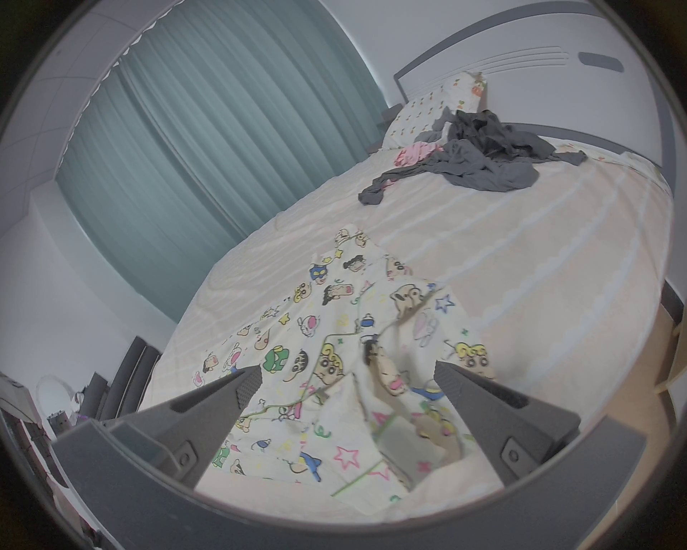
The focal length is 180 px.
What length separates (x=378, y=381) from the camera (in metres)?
0.164

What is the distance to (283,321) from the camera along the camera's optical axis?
33.4 cm

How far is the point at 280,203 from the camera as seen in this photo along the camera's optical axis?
4.915 ft

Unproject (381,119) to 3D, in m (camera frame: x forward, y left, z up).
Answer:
(1.290, -0.333, 1.355)

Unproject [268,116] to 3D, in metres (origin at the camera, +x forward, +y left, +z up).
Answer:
(1.088, 0.574, 1.226)

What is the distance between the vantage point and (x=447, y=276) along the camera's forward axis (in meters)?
0.231

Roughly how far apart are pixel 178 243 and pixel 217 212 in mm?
542

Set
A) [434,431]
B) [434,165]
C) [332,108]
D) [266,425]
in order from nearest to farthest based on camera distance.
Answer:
[434,431], [266,425], [434,165], [332,108]

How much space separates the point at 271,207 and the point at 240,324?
133.3 cm

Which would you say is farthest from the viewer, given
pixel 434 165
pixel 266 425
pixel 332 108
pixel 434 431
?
pixel 332 108

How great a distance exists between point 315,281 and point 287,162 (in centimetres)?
139.8

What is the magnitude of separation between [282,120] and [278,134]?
0.122 metres

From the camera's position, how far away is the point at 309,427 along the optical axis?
0.157 metres

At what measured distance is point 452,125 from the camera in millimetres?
426

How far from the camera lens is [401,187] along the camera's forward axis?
51.0 cm

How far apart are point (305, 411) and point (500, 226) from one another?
37.8 centimetres

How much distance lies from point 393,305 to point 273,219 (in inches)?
47.66

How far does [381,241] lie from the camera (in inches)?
14.22

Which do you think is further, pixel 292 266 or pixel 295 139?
pixel 295 139

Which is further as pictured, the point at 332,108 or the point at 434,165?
the point at 332,108

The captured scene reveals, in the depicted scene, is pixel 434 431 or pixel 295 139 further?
pixel 295 139

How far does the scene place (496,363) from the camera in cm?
13.3

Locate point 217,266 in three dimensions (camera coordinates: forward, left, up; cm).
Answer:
(126.0, 97.6, 6.9)
